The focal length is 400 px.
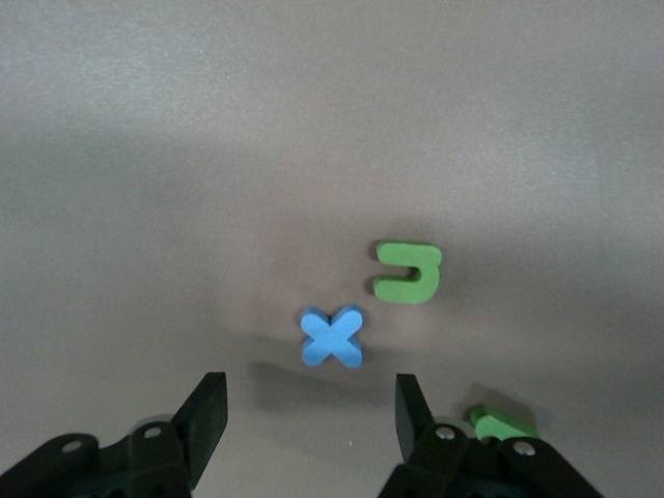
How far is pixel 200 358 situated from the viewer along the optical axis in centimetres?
16.7

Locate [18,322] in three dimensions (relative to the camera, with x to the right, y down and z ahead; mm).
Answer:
(-131, 28, 164)

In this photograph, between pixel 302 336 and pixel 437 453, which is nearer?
pixel 437 453

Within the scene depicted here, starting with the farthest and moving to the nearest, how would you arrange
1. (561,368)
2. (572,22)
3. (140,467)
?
(561,368) → (572,22) → (140,467)

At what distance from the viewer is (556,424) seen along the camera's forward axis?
0.559 ft

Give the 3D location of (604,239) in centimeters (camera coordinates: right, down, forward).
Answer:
(10.4, -0.6, 15.4)

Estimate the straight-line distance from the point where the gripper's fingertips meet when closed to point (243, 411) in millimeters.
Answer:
30

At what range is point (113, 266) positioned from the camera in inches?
6.26

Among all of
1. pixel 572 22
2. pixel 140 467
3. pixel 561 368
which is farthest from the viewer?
pixel 561 368

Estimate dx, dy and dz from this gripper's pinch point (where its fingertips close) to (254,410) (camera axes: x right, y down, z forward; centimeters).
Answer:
(-2.4, 0.5, 0.7)

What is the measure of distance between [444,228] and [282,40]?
0.296 ft

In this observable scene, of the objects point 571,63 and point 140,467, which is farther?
point 571,63

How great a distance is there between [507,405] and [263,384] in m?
0.10

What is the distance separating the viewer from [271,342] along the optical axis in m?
0.17

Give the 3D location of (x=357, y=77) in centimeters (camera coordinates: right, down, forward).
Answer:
(0.8, -6.3, 14.3)

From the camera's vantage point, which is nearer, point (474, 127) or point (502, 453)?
point (502, 453)

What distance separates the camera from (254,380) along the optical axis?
16.8 centimetres

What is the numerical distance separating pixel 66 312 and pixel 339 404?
11.9 centimetres

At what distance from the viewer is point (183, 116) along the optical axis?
0.15 m

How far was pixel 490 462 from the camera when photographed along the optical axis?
107mm

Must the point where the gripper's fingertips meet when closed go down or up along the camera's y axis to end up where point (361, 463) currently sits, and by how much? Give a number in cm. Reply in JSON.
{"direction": "down", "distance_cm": 3.0}

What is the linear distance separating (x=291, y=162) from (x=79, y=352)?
4.69 inches

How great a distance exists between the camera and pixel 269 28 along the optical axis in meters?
0.14

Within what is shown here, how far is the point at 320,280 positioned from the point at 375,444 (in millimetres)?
77

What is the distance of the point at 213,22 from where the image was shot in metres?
0.14

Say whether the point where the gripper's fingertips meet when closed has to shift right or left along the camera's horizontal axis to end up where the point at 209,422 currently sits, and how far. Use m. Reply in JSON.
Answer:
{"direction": "left", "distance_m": 0.033}

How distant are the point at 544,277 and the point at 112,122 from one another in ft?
0.57
